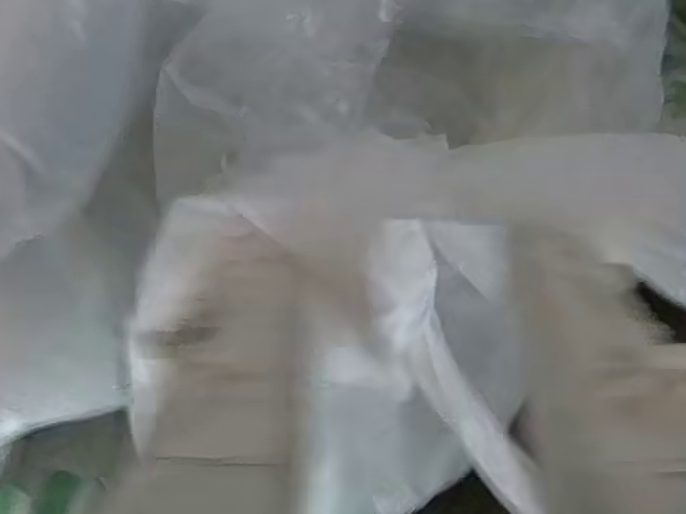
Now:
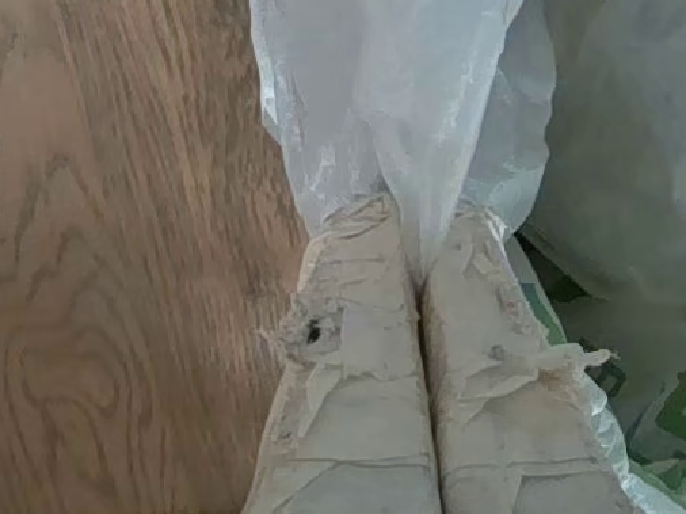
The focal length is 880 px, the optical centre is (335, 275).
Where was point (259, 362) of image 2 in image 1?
hidden
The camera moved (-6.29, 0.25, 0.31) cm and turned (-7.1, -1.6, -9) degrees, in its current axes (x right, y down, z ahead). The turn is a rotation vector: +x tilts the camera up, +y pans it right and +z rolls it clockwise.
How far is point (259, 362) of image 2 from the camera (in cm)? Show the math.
Match in image 1: hidden, so can't triangulate
Estimated depth ≈ 48.4 cm
